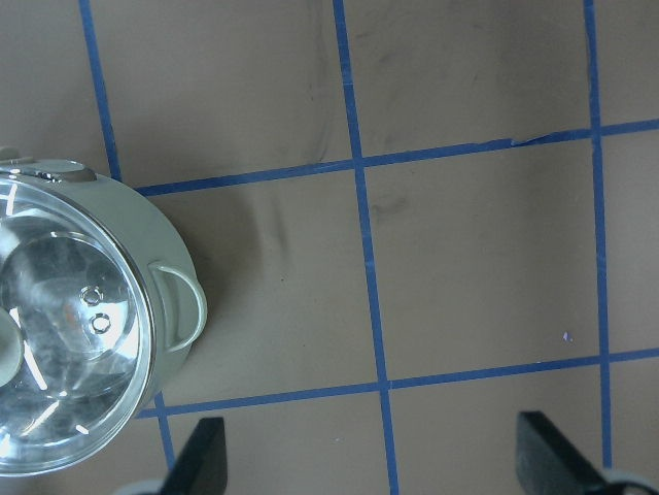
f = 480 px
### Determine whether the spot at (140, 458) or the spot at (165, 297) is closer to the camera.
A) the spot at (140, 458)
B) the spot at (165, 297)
B

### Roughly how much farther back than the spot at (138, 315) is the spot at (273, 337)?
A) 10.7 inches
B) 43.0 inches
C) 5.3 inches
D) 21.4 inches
C

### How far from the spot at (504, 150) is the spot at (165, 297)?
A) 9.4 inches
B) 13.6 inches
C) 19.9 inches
B

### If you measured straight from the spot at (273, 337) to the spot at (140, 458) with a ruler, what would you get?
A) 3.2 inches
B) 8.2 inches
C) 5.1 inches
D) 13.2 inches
B

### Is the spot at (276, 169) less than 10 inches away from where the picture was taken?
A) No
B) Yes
A

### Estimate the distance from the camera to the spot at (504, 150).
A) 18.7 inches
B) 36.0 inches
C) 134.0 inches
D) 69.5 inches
A

